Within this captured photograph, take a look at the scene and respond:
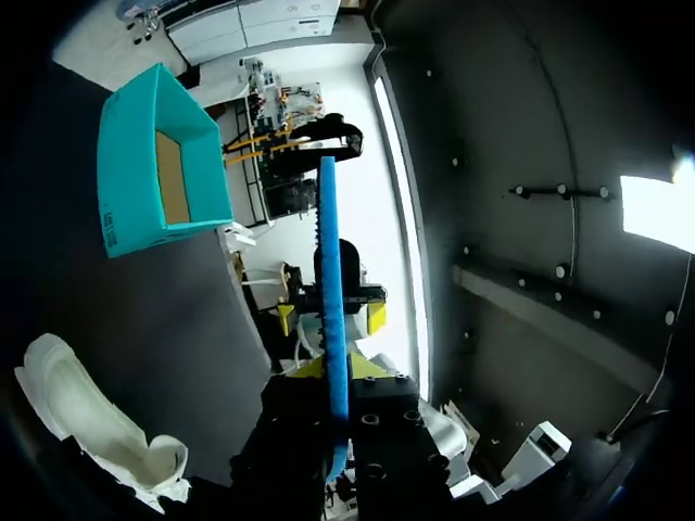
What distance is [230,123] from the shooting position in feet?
8.03

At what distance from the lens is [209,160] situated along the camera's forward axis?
1.702 feet

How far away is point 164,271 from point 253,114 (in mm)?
2732

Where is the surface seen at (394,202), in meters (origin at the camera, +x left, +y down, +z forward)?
(-0.730, -0.941, 3.253)

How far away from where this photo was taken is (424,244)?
3031 millimetres

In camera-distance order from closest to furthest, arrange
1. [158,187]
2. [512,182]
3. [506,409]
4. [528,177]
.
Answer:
1. [158,187]
2. [528,177]
3. [512,182]
4. [506,409]

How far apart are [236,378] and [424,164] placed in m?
3.20

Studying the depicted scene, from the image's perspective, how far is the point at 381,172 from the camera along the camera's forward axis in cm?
311.3

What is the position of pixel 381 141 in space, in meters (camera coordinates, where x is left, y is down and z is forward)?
(-0.539, -1.845, 3.019)

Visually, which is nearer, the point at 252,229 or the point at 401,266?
the point at 252,229

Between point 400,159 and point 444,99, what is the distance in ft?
4.00

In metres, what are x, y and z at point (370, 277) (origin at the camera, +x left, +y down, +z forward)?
(-0.378, 0.167, 3.390)

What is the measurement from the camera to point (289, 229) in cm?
298.9

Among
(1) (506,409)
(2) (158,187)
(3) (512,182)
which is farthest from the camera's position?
(1) (506,409)

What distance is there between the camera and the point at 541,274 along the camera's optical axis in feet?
5.74

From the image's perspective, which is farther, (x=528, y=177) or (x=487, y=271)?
(x=487, y=271)

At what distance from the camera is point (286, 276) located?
8.615 feet

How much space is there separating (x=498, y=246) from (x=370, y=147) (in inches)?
87.71

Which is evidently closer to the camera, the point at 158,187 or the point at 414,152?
the point at 158,187

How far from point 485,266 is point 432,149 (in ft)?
5.85

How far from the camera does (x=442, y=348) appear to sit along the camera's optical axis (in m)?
3.63

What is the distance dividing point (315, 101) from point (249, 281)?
2681 mm

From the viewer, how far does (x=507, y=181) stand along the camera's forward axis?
1948 millimetres
